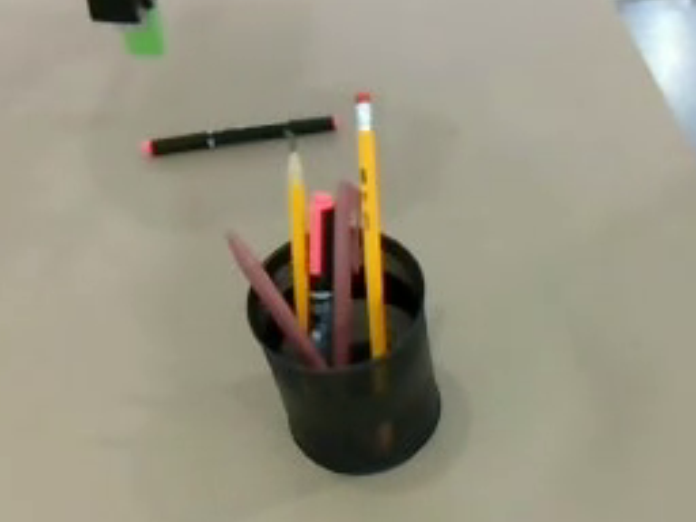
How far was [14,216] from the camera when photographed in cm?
66.1

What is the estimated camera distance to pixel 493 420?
19.87 inches

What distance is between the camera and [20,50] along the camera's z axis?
2.588 feet

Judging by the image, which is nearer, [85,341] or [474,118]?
[85,341]

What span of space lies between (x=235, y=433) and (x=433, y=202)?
0.192 m

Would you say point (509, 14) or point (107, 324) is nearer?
point (107, 324)

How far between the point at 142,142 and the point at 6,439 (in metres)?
0.240

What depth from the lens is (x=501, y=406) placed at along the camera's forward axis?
0.509m

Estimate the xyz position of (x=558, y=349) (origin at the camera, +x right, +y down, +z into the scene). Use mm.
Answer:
(115, 47, 527)

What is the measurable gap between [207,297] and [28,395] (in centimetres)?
12.2

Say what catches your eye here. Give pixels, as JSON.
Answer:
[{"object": "black mesh pen holder", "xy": [360, 373]}]

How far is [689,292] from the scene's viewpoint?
1.764 feet

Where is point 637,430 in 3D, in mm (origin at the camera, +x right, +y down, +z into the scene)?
(149, 85, 488)

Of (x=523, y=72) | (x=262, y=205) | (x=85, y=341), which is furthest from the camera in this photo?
(x=523, y=72)

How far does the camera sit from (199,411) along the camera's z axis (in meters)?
0.535

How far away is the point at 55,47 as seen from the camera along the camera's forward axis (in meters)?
0.782

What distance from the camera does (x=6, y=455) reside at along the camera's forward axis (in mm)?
535

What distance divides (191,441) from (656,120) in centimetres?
36.2
